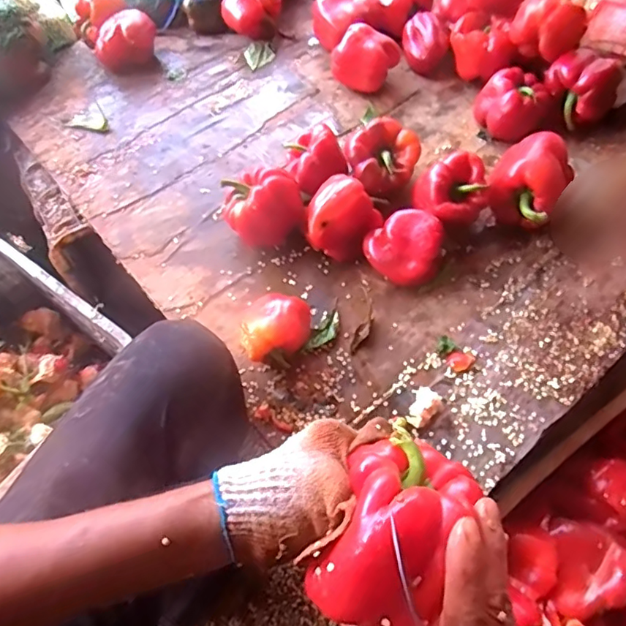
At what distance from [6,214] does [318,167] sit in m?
0.77

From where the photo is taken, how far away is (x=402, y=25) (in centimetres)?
87.3

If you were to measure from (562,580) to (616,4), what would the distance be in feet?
2.22

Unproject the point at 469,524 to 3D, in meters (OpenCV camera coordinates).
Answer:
(0.080, 0.108, 0.264)

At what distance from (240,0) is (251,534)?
2.872 ft

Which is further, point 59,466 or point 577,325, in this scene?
point 577,325

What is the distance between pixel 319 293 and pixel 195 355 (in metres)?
0.20

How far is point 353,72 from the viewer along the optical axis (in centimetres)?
78.6

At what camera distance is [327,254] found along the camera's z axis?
659mm

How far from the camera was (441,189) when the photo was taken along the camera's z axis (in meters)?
0.63

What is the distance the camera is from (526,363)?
1.951ft

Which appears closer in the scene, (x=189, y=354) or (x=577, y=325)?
(x=189, y=354)

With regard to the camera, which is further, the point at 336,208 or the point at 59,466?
the point at 336,208

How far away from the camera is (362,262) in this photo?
66.2 cm

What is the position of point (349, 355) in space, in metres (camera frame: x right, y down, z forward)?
(0.043, 0.049, 0.601)

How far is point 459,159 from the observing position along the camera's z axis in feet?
2.08

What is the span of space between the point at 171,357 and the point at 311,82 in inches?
23.02

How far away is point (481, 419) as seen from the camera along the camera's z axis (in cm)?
56.4

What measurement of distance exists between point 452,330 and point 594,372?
16.5 cm

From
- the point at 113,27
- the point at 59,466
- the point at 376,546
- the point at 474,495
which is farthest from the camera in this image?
the point at 113,27

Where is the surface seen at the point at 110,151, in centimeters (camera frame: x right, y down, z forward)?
(-30.6, -24.3, 77.7)

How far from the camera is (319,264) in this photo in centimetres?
66.7

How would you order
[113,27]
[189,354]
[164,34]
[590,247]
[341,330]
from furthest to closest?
[164,34], [113,27], [590,247], [341,330], [189,354]
